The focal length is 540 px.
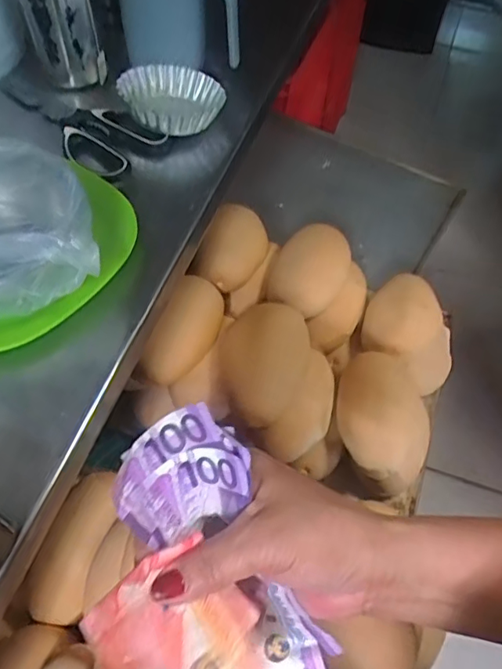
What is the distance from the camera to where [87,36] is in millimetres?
519

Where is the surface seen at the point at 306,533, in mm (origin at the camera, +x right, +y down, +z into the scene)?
(25, 89, 243)

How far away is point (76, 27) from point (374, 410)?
18.69 inches

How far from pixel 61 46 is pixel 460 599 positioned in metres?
0.547

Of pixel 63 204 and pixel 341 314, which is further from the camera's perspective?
pixel 341 314

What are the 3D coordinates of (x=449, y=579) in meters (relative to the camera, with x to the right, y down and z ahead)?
(0.095, 0.117, 0.260)

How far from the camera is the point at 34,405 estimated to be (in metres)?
0.396

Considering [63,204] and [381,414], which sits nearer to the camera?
[63,204]

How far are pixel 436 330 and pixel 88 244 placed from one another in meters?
0.492

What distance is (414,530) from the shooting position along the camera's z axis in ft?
0.860

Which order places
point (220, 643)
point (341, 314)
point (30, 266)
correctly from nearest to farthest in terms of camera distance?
point (220, 643)
point (30, 266)
point (341, 314)

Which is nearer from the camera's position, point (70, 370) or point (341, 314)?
point (70, 370)

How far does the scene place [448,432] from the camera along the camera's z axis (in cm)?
134.6

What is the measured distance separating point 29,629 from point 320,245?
1.678 ft

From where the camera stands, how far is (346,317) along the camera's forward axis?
67.1 cm

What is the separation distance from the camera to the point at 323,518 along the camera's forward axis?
248mm

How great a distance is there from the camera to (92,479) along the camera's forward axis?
553 millimetres

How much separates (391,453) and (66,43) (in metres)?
0.526

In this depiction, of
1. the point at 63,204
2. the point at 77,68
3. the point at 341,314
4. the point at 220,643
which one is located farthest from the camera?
the point at 341,314

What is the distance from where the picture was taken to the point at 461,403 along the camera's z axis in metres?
1.368

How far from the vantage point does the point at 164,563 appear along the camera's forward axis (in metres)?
0.247

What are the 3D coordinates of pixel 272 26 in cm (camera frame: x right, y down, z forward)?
(3.7, -51.6, 91.4)

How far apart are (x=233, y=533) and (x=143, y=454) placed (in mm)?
54
